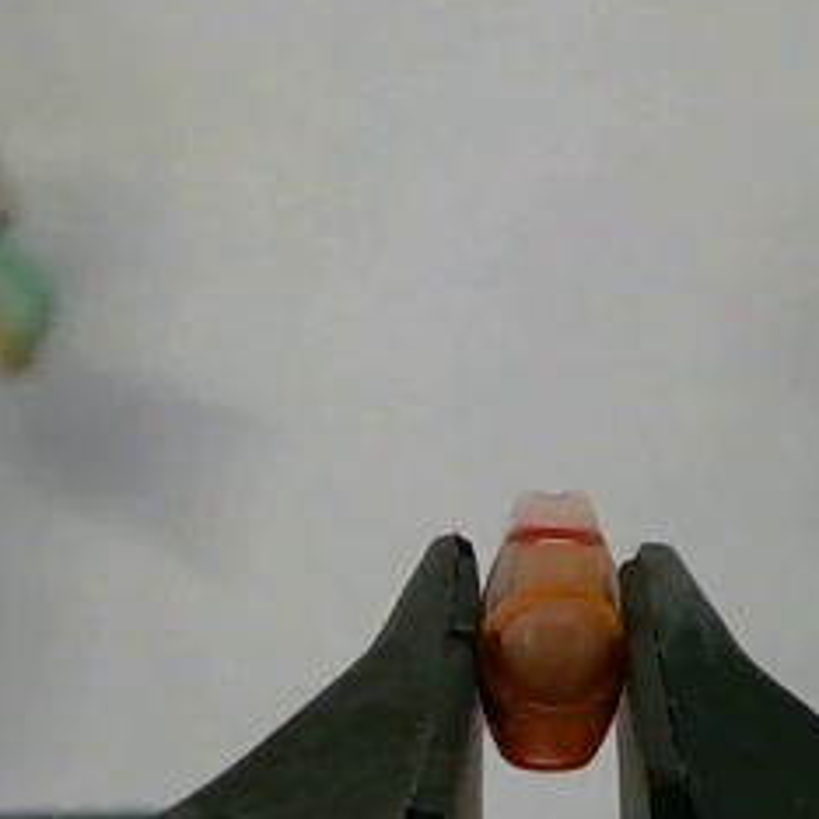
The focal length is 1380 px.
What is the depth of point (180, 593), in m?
0.561
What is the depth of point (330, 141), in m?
0.466
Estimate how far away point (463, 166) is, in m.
0.427
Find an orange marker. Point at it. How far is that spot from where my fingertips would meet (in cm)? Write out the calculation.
Where the fingertips would meet: pixel (556, 567), depth ≈ 14.9 cm
Orange marker: pixel (551, 638), depth ≈ 11.1 cm
Forward = object depth - fingertip depth = 11.1 - 14.9 = -3.8 cm
Right of the fingertips ≈ 0.0 cm
Down from the fingertips ≈ 0.0 cm
Straight-line distance = sqrt(forward^2 + right^2 + down^2) = sqrt((-3.8)^2 + 0.0^2 + 0.0^2) = 3.8 cm
